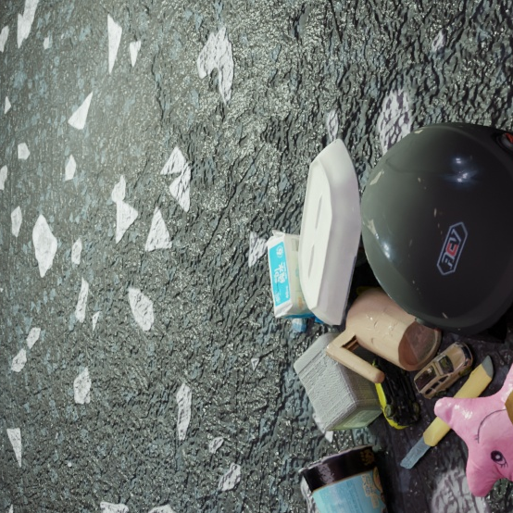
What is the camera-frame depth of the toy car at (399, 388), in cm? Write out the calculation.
Edges: (381, 357), (401, 429)
Physical size across the view ≈ 10.1 cm
Size in the image = √((401 − 381)² + (429 − 357)²) = 75 px
Focal length ≈ 850 px
Distance from the camera = focal length × physical size / size in the image = 850 × 10.1 / 75 = 114.5 cm
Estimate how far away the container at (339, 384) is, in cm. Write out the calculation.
Edges: (325, 333), (363, 427)
Physical size across the view ≈ 14.3 cm
Size in the image = √((363 − 325)² + (427 − 333)²) = 101 px
Distance from the camera = focal length × physical size / size in the image = 850 × 14.3 / 101 = 120.3 cm
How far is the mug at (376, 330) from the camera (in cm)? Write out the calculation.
Edges: (350, 306), (429, 362)
Physical size across the view ≈ 12.8 cm
Size in the image = √((429 − 350)² + (362 − 306)²) = 97 px
Distance from the camera = focal length × physical size / size in the image = 850 × 12.8 / 97 = 112.2 cm
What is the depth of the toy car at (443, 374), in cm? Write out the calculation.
Edges: (418, 393), (470, 349)
Physical size across the view ≈ 8.8 cm
Size in the image = √((470 − 418)² + (393 − 349)²) = 68 px
Distance from the camera = focal length × physical size / size in the image = 850 × 8.8 / 68 = 110.0 cm
